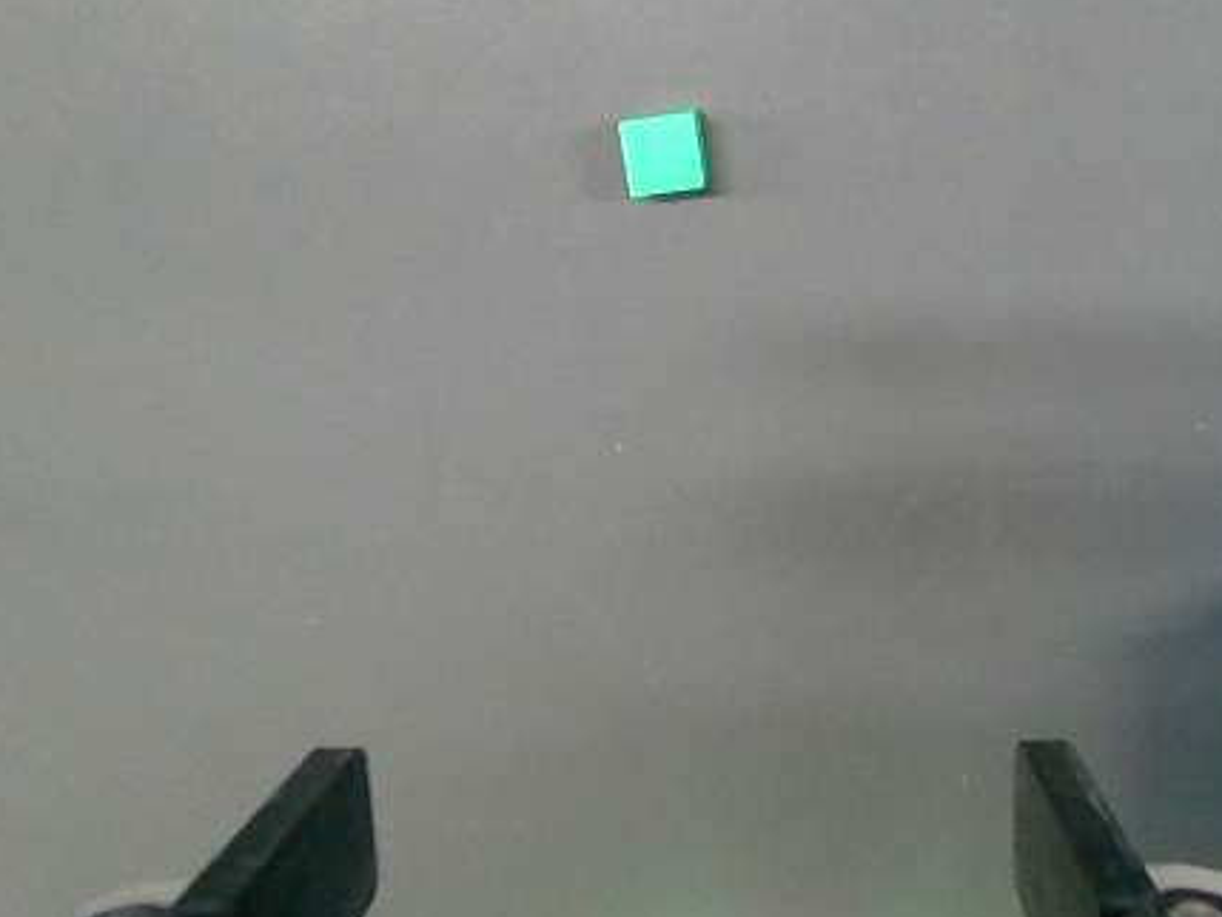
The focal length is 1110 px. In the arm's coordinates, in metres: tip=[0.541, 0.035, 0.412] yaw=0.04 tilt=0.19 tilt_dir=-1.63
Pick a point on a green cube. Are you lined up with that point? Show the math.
Green cube: pixel (665, 146)
Spot straight below the gripper: (760, 299)
Offset right in the picture ≈ -0.042 m
Offset up in the picture ≈ 0.080 m
Picture right, in the arm's axes = (cos(yaw), sin(yaw)) = (cos(0.04), sin(0.04)) = (0.999, 0.040)
Picture up, in the arm's axes = (-sin(yaw), cos(yaw)) = (-0.040, 0.999)
Move = offset right · picture right + offset up · picture up = -0.042 · (0.999, 0.040) + 0.080 · (-0.040, 0.999) = (-0.045, 0.078) m
Goal = tip + move = (0.541, 0.035) + (-0.045, 0.078) = (0.496, 0.113) m
Length of the move = √((-0.045)² + 0.078²) = 0.090 m
Lined up (within 0.02 m)? 0.090 ≥ 0.02, so no
